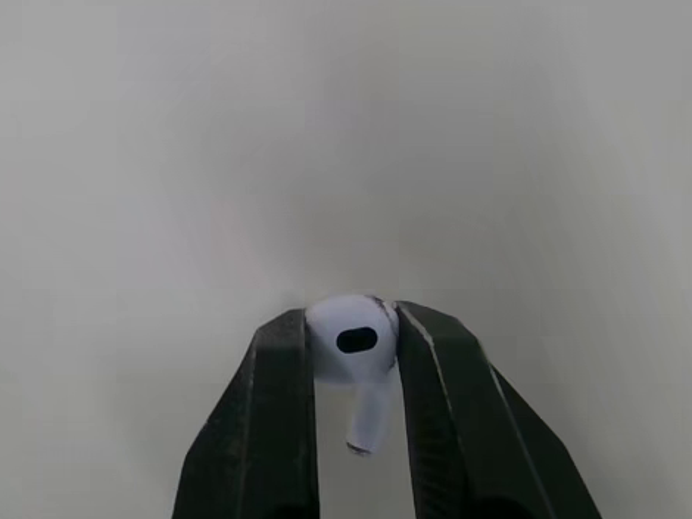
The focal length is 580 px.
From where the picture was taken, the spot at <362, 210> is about 4.2 inches away.
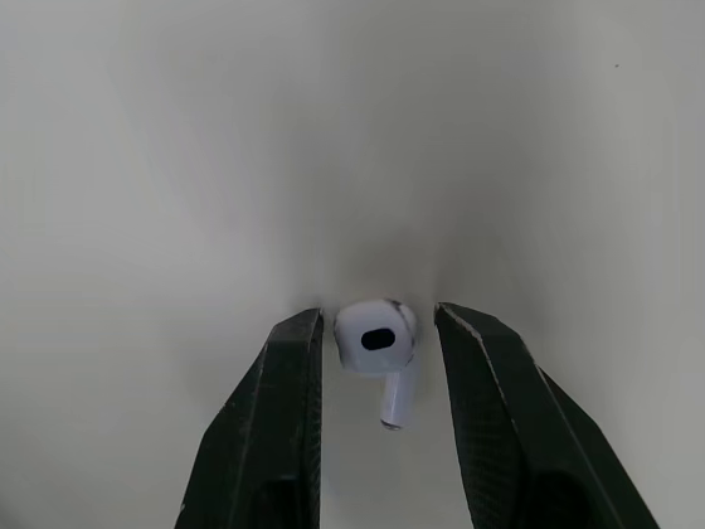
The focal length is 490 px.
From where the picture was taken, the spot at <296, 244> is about 3.8 inches away.
